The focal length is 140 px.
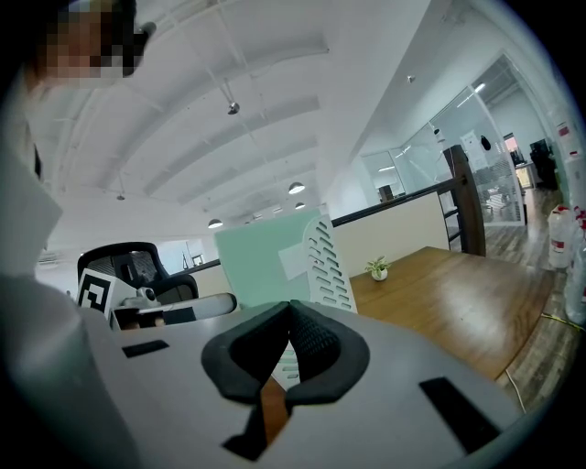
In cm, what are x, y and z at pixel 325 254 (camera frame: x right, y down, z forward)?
(7.3, 4.9, 29.8)

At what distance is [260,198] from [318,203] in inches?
115.41

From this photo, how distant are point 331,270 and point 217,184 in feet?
16.72

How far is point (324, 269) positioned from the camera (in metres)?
0.29

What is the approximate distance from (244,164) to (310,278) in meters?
4.47

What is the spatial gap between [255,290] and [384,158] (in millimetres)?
4536

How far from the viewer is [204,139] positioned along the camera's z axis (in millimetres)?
2469

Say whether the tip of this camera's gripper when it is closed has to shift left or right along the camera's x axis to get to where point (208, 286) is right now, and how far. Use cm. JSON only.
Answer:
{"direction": "left", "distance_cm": 50.7}

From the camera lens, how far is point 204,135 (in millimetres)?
2342

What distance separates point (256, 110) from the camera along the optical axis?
226.5cm

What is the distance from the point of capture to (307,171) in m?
5.33

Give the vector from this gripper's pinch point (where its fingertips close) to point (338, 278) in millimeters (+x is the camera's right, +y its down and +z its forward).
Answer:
(115, 57, 200)

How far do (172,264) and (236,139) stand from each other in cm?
572.1

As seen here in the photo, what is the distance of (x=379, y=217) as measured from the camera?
626 mm

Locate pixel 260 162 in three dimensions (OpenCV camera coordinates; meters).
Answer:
(-1.002, -2.192, 4.048)

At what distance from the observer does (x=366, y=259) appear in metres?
0.63

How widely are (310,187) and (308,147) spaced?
256.0cm

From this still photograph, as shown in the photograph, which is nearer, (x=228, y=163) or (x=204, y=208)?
(x=228, y=163)

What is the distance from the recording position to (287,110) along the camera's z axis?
2.49 meters

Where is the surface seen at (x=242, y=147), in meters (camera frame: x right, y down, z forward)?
(-1.308, -2.222, 3.174)

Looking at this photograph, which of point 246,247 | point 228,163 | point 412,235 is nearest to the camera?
point 246,247

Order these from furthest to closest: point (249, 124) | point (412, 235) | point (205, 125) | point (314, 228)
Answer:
point (249, 124)
point (205, 125)
point (412, 235)
point (314, 228)

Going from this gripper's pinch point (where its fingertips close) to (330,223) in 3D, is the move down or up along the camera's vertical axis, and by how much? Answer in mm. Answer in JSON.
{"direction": "up", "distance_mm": 72}

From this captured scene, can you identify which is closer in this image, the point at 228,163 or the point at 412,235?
the point at 412,235

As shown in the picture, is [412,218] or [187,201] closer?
[412,218]

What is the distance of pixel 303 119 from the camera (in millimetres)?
2845

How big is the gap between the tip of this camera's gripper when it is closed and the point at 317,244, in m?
0.20
